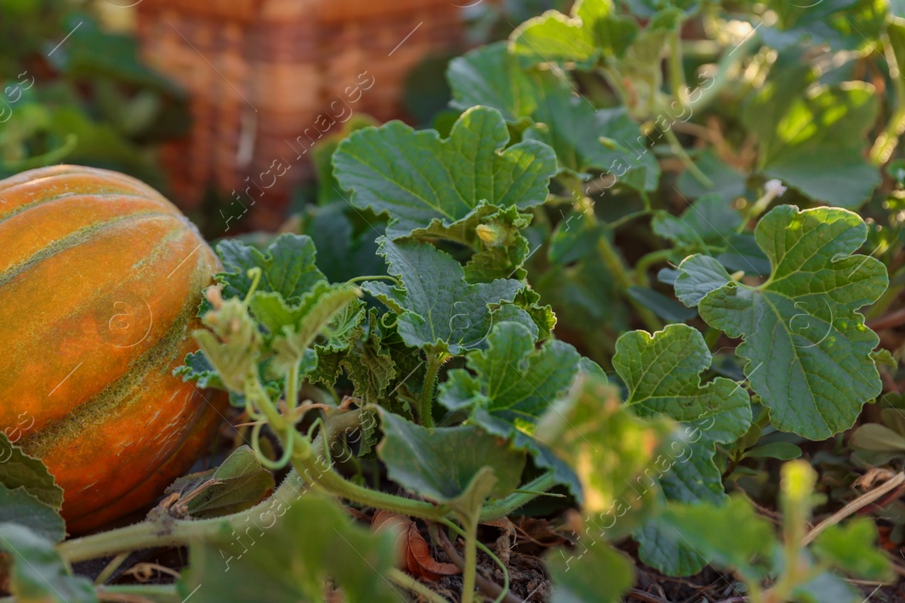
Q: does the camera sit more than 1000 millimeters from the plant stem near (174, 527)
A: No.
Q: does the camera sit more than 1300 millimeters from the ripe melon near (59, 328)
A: No.
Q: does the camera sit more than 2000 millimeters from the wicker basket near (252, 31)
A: No.
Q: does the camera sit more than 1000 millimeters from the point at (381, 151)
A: No.
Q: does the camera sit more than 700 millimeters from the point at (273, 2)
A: Yes.
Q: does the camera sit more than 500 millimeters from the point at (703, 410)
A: Yes.
